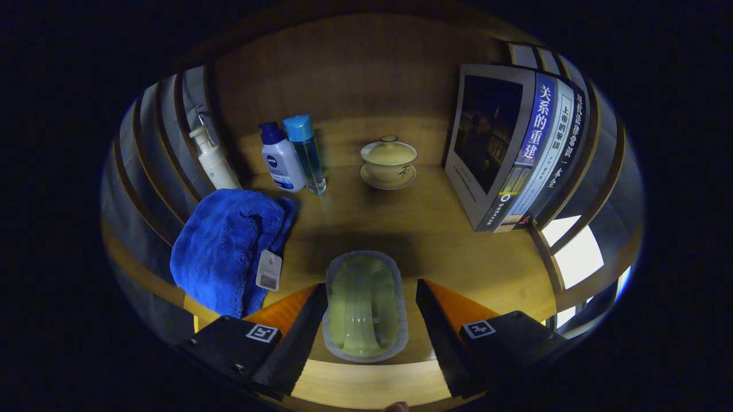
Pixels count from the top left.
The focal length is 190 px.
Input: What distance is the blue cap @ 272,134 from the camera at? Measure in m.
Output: 0.218
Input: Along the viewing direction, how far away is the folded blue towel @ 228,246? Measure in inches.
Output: 5.6
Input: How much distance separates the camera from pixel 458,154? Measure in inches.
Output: 10.5
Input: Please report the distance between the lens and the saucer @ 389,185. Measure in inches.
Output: 11.2
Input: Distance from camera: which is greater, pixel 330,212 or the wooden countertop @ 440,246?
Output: pixel 330,212
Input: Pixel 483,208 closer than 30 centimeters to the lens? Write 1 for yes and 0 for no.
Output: 1
